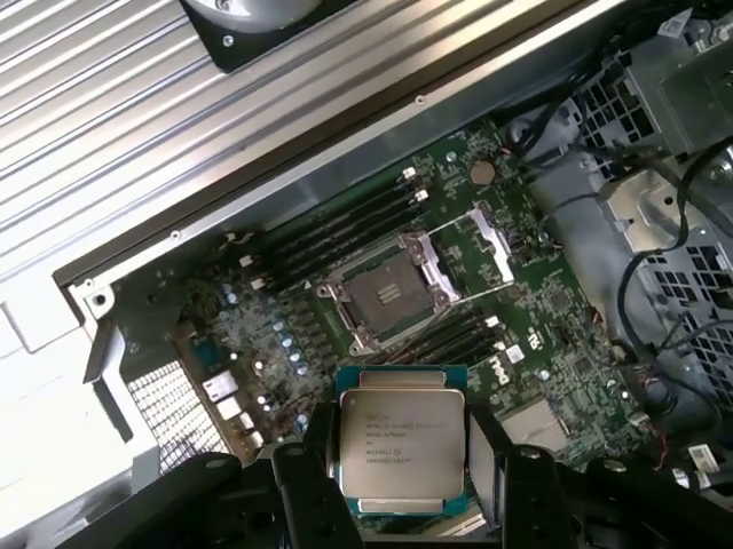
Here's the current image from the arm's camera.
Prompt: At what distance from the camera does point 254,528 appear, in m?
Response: 0.099 m

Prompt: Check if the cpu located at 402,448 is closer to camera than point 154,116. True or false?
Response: true

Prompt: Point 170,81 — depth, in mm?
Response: 390 mm

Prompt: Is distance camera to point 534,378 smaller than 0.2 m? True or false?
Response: false

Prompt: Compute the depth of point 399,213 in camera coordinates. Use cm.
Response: 36.8 cm

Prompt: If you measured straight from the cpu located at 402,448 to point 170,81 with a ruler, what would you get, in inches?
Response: 14.9 in

